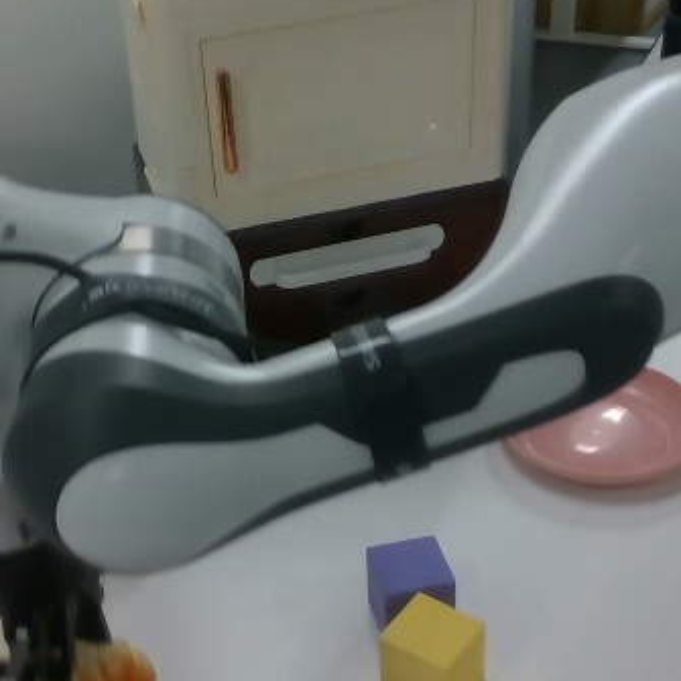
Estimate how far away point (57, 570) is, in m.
0.63
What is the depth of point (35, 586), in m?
0.63
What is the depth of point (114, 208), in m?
0.54
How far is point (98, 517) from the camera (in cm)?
46.0
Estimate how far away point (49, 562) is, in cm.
62.5
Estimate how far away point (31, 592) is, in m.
0.63
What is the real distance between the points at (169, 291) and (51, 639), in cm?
25.5
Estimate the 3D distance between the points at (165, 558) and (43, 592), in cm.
17.6
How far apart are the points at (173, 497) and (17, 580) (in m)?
0.20
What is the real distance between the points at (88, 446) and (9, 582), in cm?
20.3
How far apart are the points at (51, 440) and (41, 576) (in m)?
0.19
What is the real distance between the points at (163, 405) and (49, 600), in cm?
22.8
